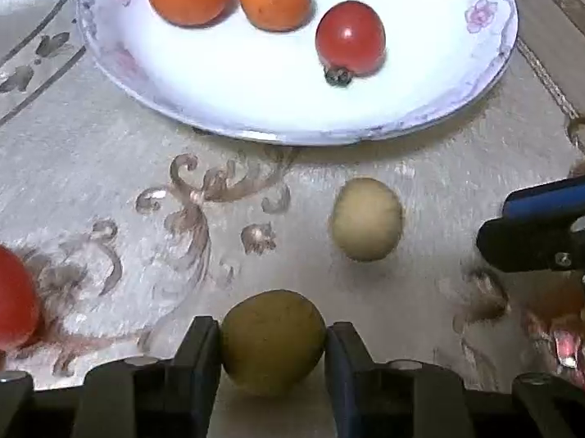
Would the brown-green round fruit located at [272, 337] have a smaller row number than the paler round fruit located at [366, 230] in an image array where row 0 is the top?
A: yes
B: no

B: no

If each half of the frame held a separate inventory, which half's inventory, right or left, would be missing the white floral plate located at [432, 116]?
A: left
B: right

A: left

To make the paler round fruit located at [366, 230] bump the brown-green round fruit located at [272, 337] by a sideways shove, should the shove go leftward or rightward, as the camera sees it?
A: rightward
B: leftward

B: leftward

With a dark bar growing down from the image's top, would the red tomato located at [351, 35] stay uncovered longer than the paler round fruit located at [366, 230]?
A: no
B: yes

A: no

Told to pick the object farther left in the photo, which should the robot choose: the brown-green round fruit located at [272, 337] or the paler round fruit located at [366, 230]?
A: the brown-green round fruit
B: the paler round fruit

A: the brown-green round fruit

If you pan a magnifier upward starting at the photo's bottom edge, which of the brown-green round fruit located at [272, 337] or the red tomato located at [351, 35] does it pass over first?
A: the red tomato
B: the brown-green round fruit

B: the brown-green round fruit

